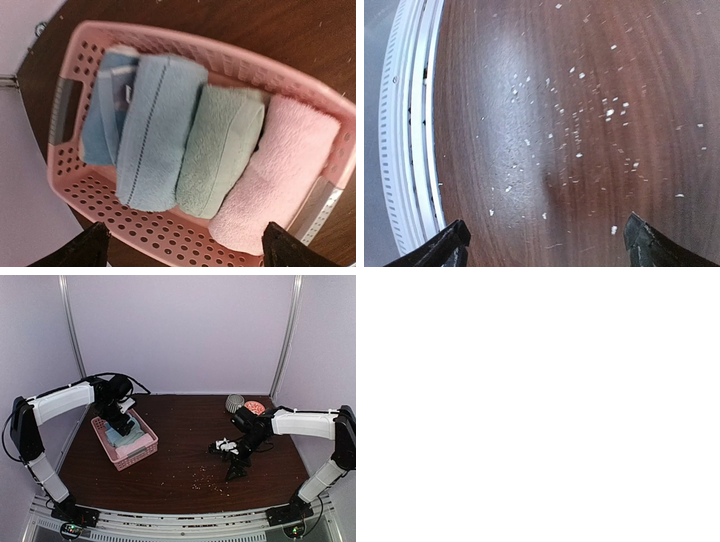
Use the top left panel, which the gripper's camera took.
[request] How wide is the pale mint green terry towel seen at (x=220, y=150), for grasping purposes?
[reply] 2.3 inches.
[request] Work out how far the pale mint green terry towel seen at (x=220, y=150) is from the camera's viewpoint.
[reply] 6.1 inches.
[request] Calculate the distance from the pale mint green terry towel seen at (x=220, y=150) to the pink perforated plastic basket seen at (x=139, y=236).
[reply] 5.1 inches.
